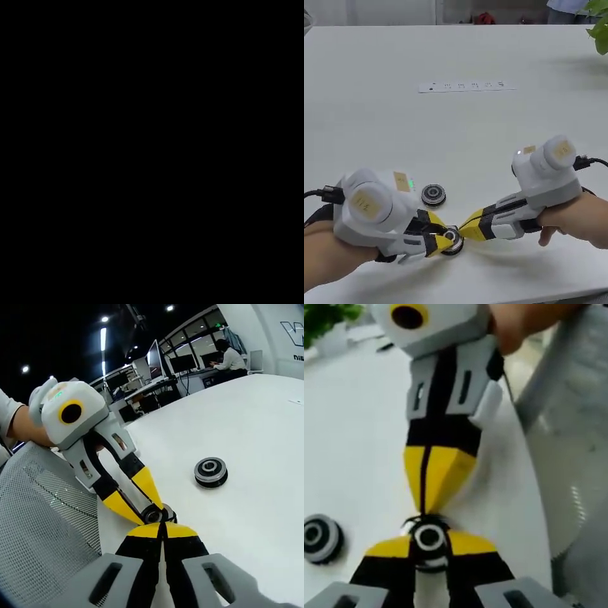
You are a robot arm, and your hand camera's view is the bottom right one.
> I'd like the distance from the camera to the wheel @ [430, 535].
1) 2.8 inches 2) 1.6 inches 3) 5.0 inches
3
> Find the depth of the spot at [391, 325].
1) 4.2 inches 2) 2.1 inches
1
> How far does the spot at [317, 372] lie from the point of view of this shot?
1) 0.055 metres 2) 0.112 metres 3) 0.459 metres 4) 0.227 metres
3
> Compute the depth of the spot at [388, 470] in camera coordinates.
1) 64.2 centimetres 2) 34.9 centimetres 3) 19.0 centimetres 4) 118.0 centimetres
3
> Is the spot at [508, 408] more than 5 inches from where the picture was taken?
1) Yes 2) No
1
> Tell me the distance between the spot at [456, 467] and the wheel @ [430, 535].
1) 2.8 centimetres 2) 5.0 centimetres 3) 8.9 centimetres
2
